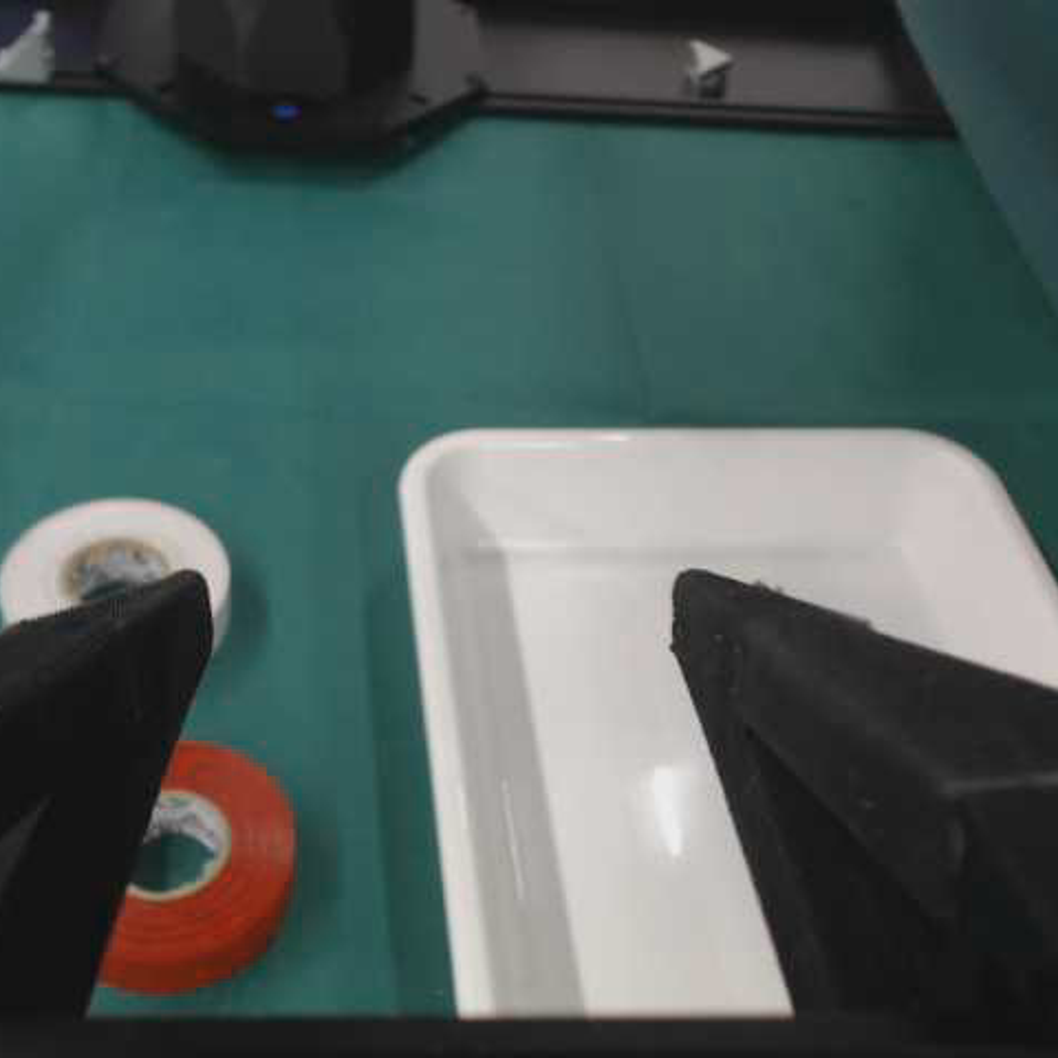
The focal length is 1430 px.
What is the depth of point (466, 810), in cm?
39.5
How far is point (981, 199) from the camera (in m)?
0.76
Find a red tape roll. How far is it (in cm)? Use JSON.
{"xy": [186, 937], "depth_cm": 38.4}
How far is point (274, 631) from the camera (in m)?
0.49
